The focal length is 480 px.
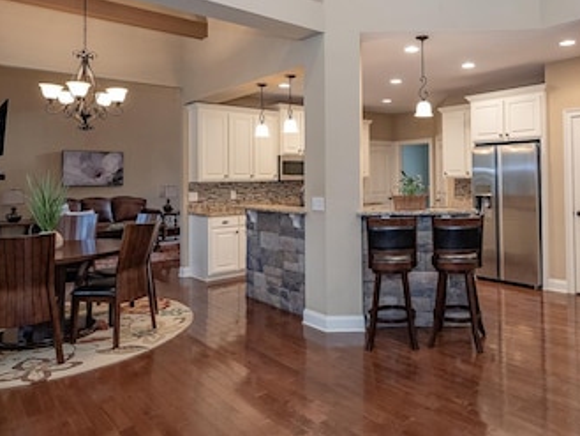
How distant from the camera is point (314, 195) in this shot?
4.36 m

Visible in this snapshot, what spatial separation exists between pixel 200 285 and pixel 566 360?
173 inches

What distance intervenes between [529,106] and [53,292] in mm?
5000

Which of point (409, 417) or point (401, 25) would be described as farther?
point (401, 25)

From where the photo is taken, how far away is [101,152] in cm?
995

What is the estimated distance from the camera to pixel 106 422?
2.98 metres

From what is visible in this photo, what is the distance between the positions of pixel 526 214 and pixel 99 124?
8.11 meters

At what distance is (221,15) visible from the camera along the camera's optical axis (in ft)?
12.3

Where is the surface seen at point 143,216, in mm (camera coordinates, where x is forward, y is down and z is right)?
(9248, -97, -2507)

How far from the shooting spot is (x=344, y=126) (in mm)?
4118

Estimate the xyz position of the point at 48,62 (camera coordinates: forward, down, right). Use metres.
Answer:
(6.09, -1.87, -2.77)

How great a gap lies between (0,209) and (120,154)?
2.10 metres

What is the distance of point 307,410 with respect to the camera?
9.49 ft

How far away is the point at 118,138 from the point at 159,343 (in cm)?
684

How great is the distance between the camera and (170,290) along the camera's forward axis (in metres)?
6.20

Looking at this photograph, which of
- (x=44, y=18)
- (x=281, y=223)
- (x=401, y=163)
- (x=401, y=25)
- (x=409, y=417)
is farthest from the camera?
(x=401, y=163)

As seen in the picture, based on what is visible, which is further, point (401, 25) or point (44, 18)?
point (44, 18)

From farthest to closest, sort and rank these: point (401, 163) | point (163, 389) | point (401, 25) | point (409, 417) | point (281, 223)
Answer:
point (401, 163)
point (281, 223)
point (401, 25)
point (163, 389)
point (409, 417)

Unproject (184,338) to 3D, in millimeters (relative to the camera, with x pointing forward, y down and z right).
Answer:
(4372, 971, -827)

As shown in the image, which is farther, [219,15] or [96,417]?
[219,15]

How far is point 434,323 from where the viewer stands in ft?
12.4

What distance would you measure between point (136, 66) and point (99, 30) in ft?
1.92

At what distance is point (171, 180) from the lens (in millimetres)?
10681
